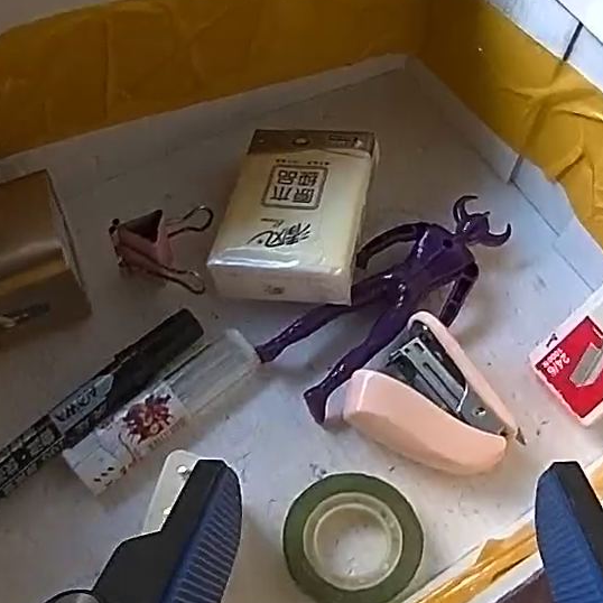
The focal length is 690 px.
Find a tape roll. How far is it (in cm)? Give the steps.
Pixel: (352, 536)
Edge pixels: (284, 542), (424, 542)
Size in the image = 424 - 284 = 140 px
Real size ≈ 4.7 cm
Depth = focal length * real size / size in the image = 690 * 4.7 / 140 = 23.2 cm
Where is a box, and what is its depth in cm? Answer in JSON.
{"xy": [408, 10], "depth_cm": 31.1}
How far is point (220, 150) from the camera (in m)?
0.304
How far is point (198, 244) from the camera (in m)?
0.279
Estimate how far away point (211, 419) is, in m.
0.244
